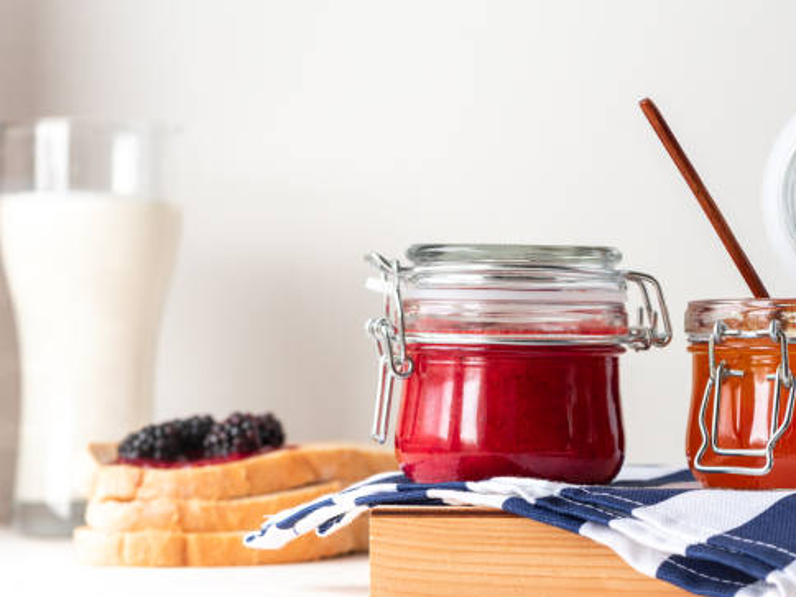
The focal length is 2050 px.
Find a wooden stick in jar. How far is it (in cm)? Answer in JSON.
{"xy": [704, 199], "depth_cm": 78.4}
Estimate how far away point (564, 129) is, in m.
1.092
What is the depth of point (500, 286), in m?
0.749
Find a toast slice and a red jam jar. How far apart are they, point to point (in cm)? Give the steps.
Toast slice: pixel (237, 472), depth ≈ 90.2 cm
Red jam jar: pixel (509, 360), depth ≈ 74.1 cm
Gap in the image plane ≈ 13.0 cm
Depth gap = 90.2 − 74.1 = 16.1 cm
Total distance = √(gap in the image plane² + depth gap²) = √(13.0² + 16.1²) = 20.7 cm
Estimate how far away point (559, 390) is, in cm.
74.3
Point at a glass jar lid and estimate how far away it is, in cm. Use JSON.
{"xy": [520, 296], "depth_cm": 75.0}
